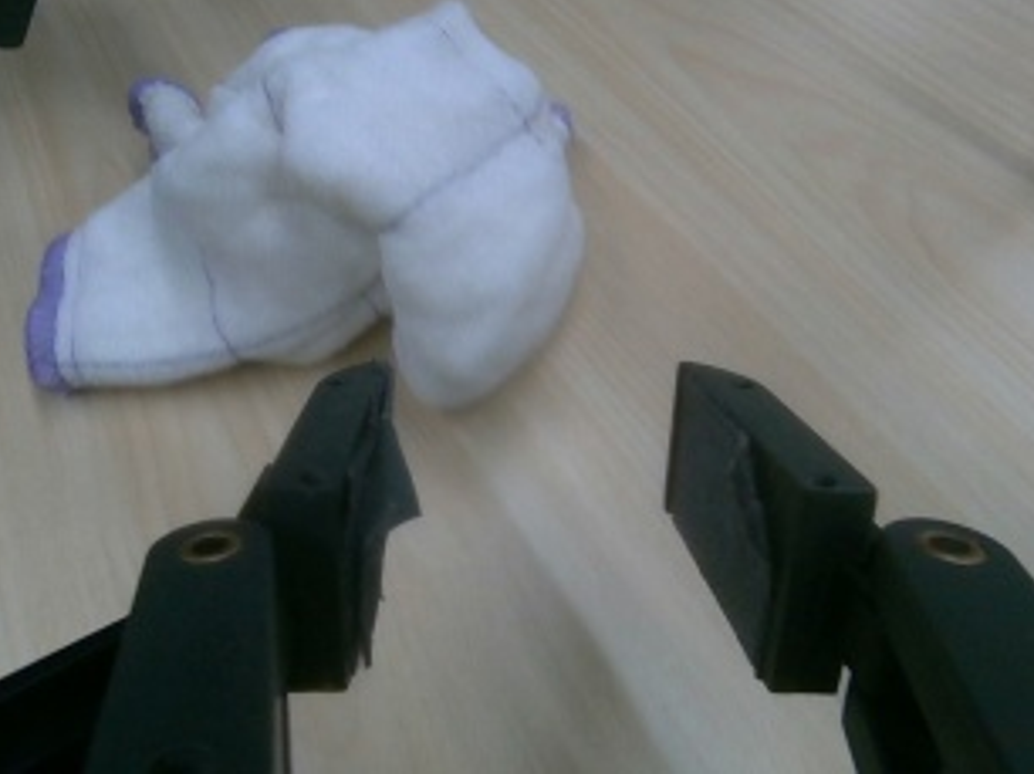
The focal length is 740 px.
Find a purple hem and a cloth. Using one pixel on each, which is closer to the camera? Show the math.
Purple hem: pixel (42, 326), depth: about 16.3 cm
Cloth: pixel (349, 201), depth: about 13.5 cm
Comparison: 13.5 < 16.3
Closer: cloth
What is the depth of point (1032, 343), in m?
0.173
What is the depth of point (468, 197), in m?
0.141
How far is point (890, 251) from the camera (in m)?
0.190
